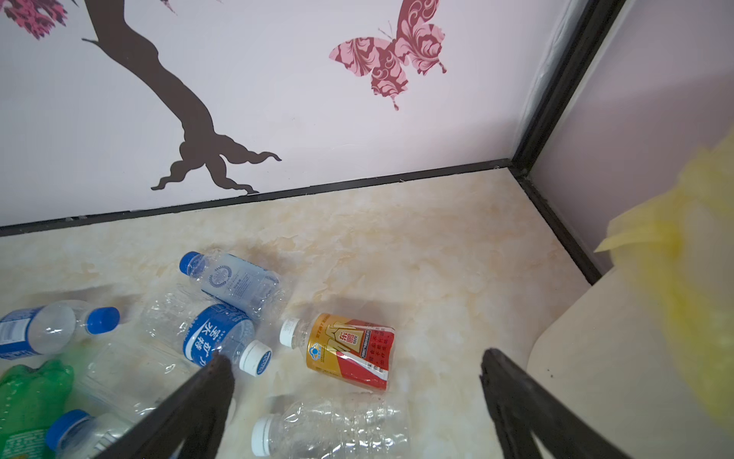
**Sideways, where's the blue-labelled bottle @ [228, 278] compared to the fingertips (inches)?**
left: 6.4 inches

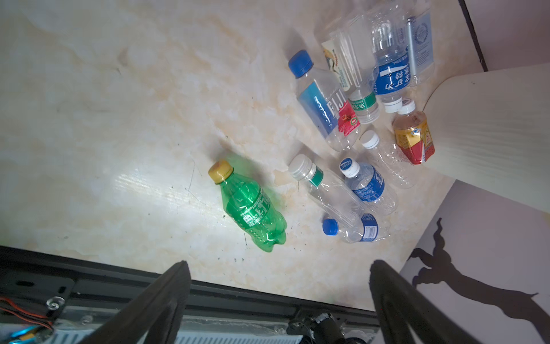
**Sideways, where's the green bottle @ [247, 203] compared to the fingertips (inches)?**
left: 1.6 inches

